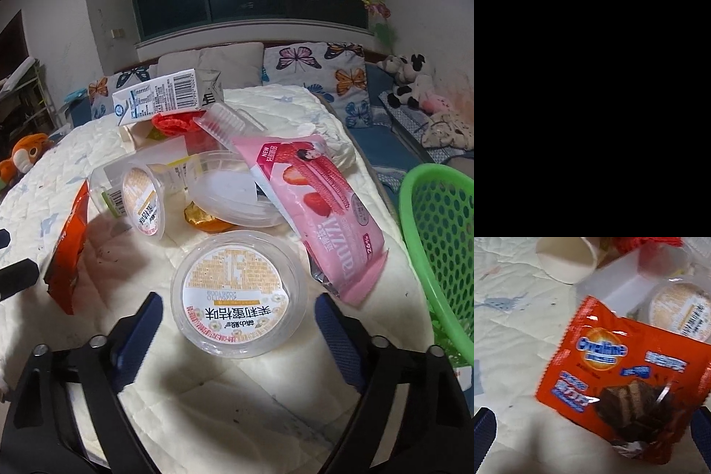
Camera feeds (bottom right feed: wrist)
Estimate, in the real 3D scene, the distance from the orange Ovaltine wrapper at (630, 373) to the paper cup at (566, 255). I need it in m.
0.170
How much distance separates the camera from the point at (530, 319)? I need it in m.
0.227
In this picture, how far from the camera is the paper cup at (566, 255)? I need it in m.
0.253
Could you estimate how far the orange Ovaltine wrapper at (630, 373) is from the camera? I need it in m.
0.148
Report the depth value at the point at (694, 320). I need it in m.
0.187
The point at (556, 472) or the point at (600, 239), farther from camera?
point at (600, 239)
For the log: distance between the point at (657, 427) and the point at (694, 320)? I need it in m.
0.102
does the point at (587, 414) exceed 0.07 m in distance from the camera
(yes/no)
yes
